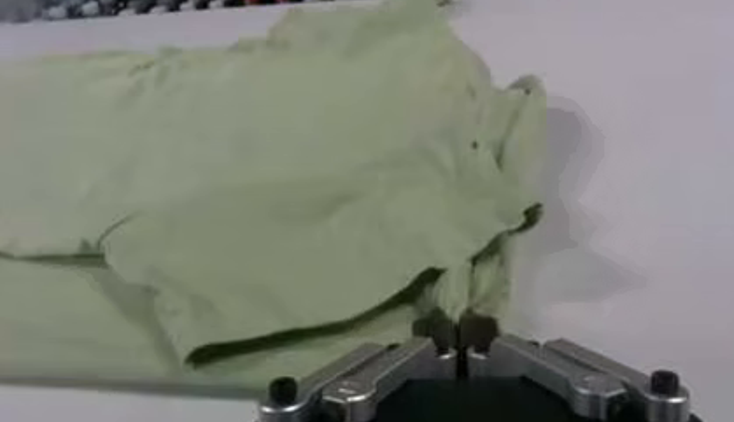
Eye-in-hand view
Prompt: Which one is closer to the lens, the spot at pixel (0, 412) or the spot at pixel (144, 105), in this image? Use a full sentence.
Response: Of the spot at pixel (0, 412) and the spot at pixel (144, 105), the lower depth value goes to the spot at pixel (0, 412).

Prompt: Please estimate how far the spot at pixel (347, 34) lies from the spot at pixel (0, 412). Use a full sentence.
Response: Going straight from the spot at pixel (347, 34) to the spot at pixel (0, 412) covers 35.5 cm.

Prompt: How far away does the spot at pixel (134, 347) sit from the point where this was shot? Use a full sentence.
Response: The distance between the lens and the spot at pixel (134, 347) is 26.1 cm.

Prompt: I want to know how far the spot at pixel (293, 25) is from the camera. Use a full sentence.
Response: Relative to the camera, the spot at pixel (293, 25) sits at a depth of 52.3 cm.

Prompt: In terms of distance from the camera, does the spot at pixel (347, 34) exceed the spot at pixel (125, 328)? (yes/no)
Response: yes

